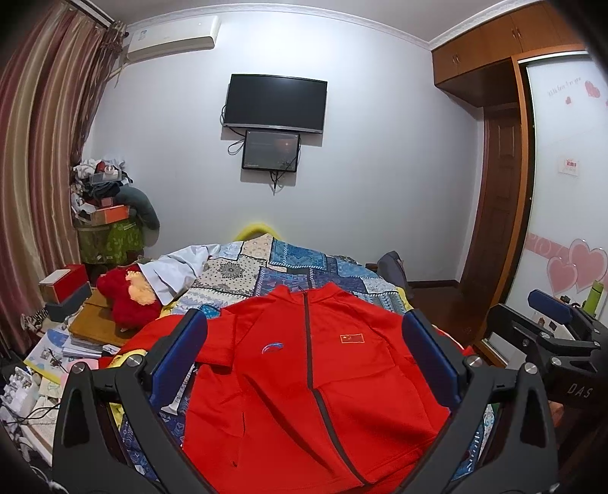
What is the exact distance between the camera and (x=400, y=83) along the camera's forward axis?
1.577 meters

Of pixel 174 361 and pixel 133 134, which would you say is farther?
pixel 133 134

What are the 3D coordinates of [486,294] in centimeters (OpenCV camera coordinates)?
(180.9, 47.9, 175.3)

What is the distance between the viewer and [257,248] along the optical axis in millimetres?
1053

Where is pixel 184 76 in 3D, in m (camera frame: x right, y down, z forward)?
(-0.978, -1.392, 1.335)

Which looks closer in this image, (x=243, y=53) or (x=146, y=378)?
(x=146, y=378)

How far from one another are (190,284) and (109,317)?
1.142 ft

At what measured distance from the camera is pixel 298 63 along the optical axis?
144.2cm

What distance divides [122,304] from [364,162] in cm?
182.3

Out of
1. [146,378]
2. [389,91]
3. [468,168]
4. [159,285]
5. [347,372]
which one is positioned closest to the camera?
[146,378]

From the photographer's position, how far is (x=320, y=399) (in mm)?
299

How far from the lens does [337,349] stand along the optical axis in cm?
52.7

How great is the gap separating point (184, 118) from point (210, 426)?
1924mm

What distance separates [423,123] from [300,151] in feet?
3.888

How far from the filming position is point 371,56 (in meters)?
1.470

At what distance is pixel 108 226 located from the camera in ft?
3.823

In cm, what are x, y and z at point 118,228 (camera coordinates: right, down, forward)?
(-128.8, -12.6, 123.7)

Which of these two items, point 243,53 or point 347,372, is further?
point 243,53

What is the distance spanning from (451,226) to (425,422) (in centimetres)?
230.0

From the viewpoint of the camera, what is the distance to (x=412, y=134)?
1735mm

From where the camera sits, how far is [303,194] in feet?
5.849

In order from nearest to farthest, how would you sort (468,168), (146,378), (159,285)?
1. (146,378)
2. (159,285)
3. (468,168)

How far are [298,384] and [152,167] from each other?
6.189 ft
